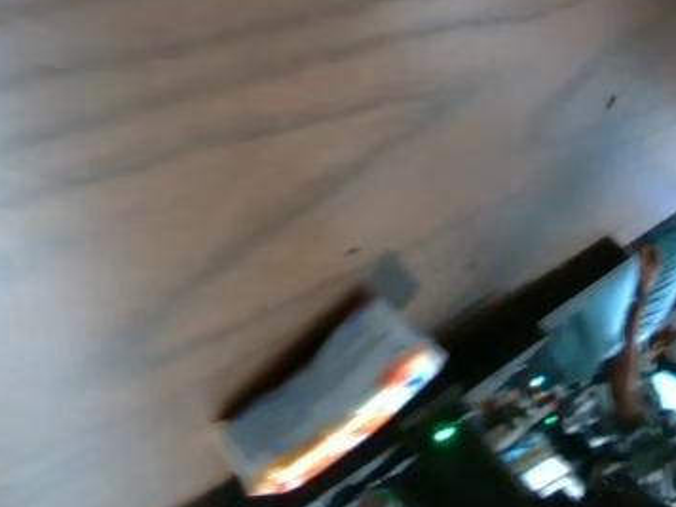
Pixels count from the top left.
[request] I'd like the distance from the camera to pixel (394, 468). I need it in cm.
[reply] 31.6 centimetres
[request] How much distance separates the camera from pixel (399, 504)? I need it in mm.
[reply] 316 millimetres
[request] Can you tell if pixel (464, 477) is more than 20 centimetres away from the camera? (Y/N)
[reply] Y
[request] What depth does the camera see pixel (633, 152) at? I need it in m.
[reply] 0.303 metres
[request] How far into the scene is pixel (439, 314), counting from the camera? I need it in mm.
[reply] 289 millimetres
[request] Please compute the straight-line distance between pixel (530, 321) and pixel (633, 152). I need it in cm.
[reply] 11.7 centimetres
